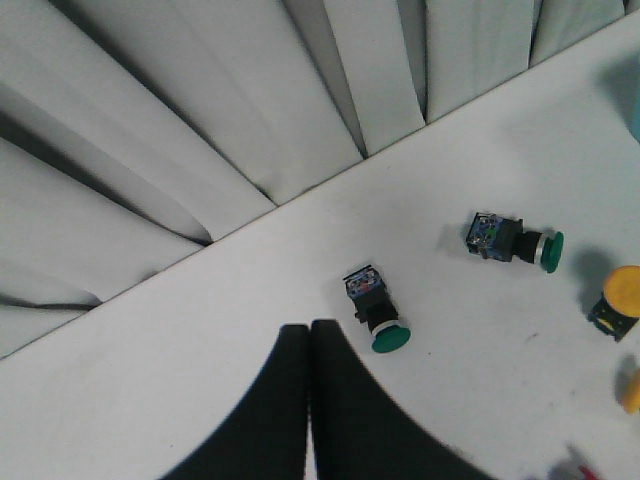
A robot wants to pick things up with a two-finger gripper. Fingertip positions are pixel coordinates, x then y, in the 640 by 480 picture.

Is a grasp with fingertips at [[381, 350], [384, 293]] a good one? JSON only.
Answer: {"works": false, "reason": "too_narrow"}

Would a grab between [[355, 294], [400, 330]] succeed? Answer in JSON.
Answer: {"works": false, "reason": "too_narrow"}

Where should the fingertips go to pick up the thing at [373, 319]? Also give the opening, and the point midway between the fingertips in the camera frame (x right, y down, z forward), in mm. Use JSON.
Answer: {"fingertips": [[351, 325], [403, 297]], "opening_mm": 59, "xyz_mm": [56, 93, 487]}

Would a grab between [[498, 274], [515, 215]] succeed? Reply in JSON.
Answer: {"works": true}

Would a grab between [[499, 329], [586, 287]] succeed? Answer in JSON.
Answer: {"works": false, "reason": "misses"}

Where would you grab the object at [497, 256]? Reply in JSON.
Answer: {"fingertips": [[497, 277], [530, 217]]}

